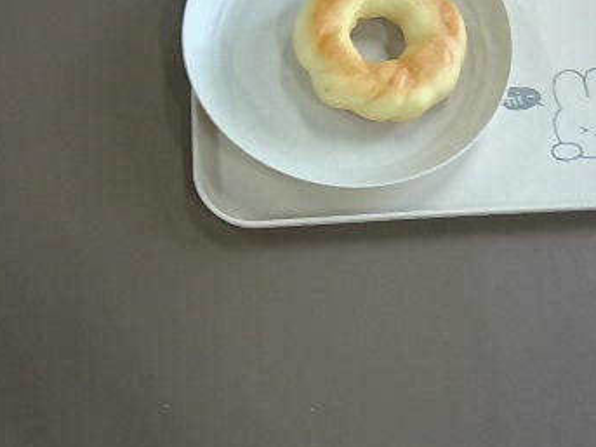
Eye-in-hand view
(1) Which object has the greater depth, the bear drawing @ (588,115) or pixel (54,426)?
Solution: The bear drawing @ (588,115).
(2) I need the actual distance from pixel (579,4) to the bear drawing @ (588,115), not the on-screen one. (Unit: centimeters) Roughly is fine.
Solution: Around 8 cm.
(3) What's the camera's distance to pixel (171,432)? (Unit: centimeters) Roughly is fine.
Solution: Around 42 cm.
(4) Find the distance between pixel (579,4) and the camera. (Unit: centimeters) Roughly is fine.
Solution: Around 53 cm.
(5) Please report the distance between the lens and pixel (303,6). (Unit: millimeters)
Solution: Around 486 mm.
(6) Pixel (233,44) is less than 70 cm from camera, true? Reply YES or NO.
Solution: YES.
